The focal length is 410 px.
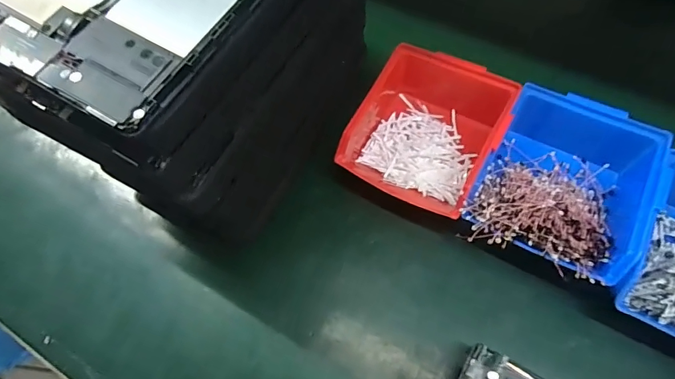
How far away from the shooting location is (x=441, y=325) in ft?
1.101

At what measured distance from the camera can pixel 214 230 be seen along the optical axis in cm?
37.7

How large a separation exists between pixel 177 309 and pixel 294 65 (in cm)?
23.2

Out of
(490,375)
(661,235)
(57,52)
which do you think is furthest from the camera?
(661,235)

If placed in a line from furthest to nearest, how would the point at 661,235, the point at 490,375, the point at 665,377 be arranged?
1. the point at 661,235
2. the point at 665,377
3. the point at 490,375

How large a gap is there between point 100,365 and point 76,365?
2.0 cm

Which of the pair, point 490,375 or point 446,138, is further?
point 446,138

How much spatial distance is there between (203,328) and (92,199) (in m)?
0.181

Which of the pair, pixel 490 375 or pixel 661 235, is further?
pixel 661 235

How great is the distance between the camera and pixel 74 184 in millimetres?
413

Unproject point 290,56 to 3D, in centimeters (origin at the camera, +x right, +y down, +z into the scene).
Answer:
(-3.0, -8.5, 26.2)

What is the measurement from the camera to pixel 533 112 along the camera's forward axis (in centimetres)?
38.7

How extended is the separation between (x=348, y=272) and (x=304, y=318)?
54 millimetres

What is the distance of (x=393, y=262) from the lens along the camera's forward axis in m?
0.358

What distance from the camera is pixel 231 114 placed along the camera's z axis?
23.4 centimetres

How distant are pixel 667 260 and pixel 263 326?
32.9 centimetres

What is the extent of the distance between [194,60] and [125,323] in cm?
26.5

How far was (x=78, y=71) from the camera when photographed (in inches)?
7.28

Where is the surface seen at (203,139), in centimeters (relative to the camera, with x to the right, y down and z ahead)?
(-7.3, -2.7, 22.1)

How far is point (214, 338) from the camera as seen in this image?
34.5 centimetres

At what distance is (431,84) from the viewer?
409mm

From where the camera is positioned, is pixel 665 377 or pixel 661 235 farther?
pixel 661 235

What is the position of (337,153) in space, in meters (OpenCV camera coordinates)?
(0.000, -0.031, 0.362)
